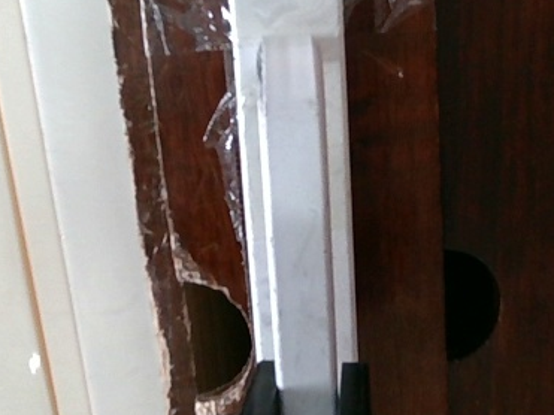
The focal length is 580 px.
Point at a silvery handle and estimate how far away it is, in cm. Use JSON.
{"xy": [296, 185], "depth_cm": 14.3}
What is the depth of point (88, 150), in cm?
18.6
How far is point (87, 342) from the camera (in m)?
0.20
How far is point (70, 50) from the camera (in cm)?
17.9
